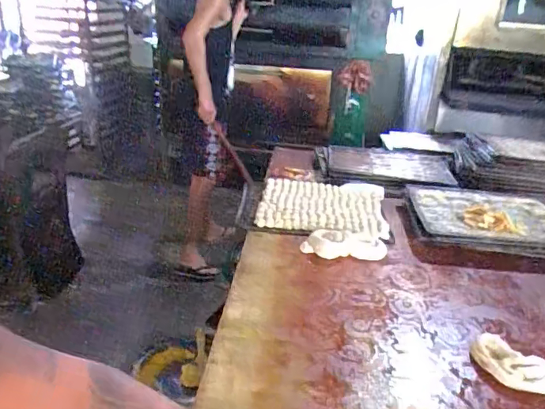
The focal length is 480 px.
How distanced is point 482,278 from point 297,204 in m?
0.56

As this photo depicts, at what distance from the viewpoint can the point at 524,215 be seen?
54.58 inches

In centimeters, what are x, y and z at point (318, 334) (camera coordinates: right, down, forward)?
(9.7, 27.5, 99.2)

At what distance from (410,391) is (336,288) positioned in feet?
1.24

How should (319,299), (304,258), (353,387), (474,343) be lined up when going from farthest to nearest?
1. (304,258)
2. (319,299)
3. (474,343)
4. (353,387)

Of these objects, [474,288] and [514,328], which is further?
[474,288]

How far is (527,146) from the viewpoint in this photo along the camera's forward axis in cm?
180.5

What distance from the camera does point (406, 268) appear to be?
3.831ft

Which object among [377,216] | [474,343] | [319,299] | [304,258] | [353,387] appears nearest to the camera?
[353,387]

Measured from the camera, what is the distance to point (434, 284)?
1116 millimetres

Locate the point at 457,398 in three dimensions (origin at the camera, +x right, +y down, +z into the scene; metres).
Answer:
(0.316, 0.330, 0.791)

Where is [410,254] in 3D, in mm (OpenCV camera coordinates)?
(367, 134, 1245)

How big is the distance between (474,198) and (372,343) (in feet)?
2.46

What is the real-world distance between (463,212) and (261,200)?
0.60 m

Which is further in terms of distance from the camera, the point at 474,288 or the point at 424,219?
the point at 424,219

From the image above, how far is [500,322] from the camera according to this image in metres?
0.99

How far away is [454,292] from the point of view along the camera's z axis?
109.3 centimetres

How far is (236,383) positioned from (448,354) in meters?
0.41

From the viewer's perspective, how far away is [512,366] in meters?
0.83

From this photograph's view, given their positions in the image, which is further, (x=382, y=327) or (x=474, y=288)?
(x=474, y=288)

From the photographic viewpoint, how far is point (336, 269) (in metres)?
1.19

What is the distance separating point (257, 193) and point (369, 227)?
37.6 centimetres

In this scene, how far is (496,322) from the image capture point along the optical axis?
99.5cm
